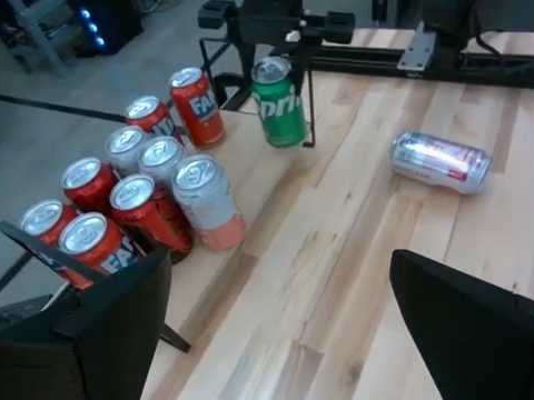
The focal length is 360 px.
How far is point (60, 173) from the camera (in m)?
2.14
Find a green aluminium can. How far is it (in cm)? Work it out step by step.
Pixel: (280, 110)
Endpoints: (265, 58), (291, 146)
Size in the image = √((291 − 265)² + (146 − 58)²) = 92 px
Real size ≈ 13.0 cm
Depth = focal length × real size / size in the image = 360 × 13.0 / 92 = 50.9 cm
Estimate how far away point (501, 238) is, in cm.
45.2
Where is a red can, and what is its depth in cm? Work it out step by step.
Pixel: (191, 93)
Endpoints: (181, 70), (214, 145)
Size in the image = √((214 − 181)² + (145 − 70)²) = 82 px
Real size ≈ 13.1 cm
Depth = focal length × real size / size in the image = 360 × 13.1 / 82 = 57.5 cm
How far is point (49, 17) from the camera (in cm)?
294.2
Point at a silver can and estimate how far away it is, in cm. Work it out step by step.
Pixel: (434, 160)
Endpoints: (432, 185), (445, 140)
Size in the image = √((445 − 432)² + (185 − 140)²) = 47 px
Real size ≈ 6.3 cm
Depth = focal length × real size / size in the image = 360 × 6.3 / 47 = 48.3 cm
